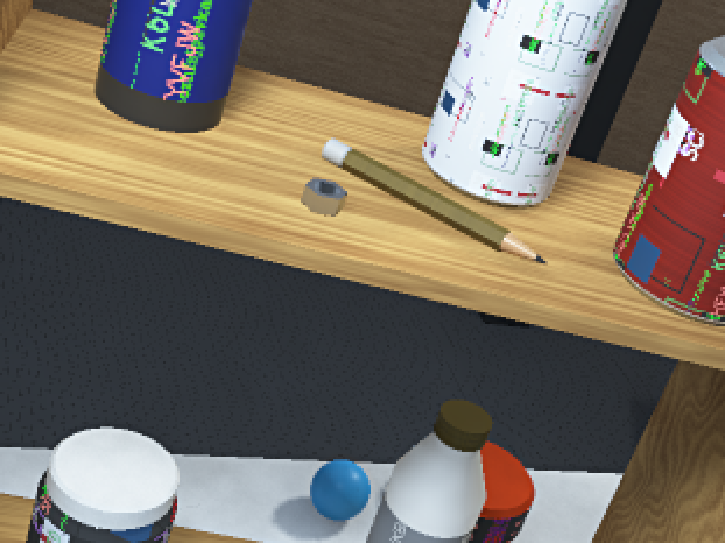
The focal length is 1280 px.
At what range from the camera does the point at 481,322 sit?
9.373 ft

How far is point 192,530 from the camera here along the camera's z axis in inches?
31.52

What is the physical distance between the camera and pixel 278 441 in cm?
229.4

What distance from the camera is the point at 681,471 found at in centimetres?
70.4

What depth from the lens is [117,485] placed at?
2.142 feet

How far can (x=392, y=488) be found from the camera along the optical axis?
71.6 cm

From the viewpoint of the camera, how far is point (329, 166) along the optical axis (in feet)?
1.901

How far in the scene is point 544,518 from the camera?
3.022 ft

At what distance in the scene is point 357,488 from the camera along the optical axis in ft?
2.752
